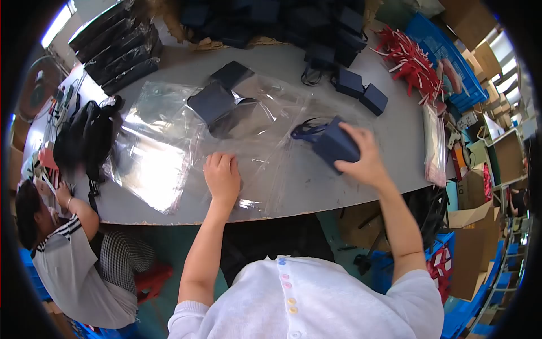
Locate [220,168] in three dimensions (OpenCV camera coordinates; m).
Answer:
(-0.114, -0.009, 0.334)

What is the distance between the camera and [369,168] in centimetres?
29.6

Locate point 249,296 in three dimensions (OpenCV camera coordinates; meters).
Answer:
(-0.043, 0.181, 0.207)

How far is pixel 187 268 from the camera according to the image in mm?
292

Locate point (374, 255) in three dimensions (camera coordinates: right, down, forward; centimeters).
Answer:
(71.1, 61.2, 104.7)

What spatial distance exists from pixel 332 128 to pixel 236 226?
41.3 centimetres

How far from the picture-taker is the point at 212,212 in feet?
1.095

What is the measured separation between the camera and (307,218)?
543mm

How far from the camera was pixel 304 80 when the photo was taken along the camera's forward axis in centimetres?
51.1

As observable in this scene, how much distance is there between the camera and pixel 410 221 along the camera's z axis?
0.278 metres

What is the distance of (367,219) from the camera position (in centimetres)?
70.7

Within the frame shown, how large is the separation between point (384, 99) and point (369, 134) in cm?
31.1

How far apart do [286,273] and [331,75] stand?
61.1 centimetres

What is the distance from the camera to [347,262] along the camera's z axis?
3.602 feet

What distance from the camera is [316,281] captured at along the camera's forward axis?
0.226 metres

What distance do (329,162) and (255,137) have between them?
19.4cm
